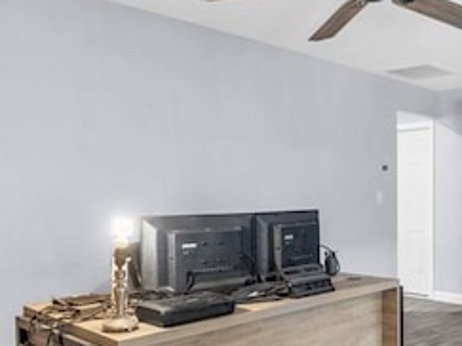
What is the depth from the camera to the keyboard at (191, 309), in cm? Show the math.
Edge pixels: (136, 315), (235, 302)
Real size parallel to the image plane ≈ 36.5 cm
Size in the image = √((235 − 136)² + (315 − 302)²) = 100 px
Focal length ≈ 560 px
Depth = focal length × real size / size in the image = 560 × 36.5 / 100 = 204.4 cm
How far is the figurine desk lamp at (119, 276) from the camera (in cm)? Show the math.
Edge pixels: (121, 220), (120, 333)
Real size parallel to the image plane ≈ 40.8 cm
Size in the image = √((121 − 120)² + (333 − 220)²) = 113 px
Depth = focal length × real size / size in the image = 560 × 40.8 / 113 = 202.2 cm
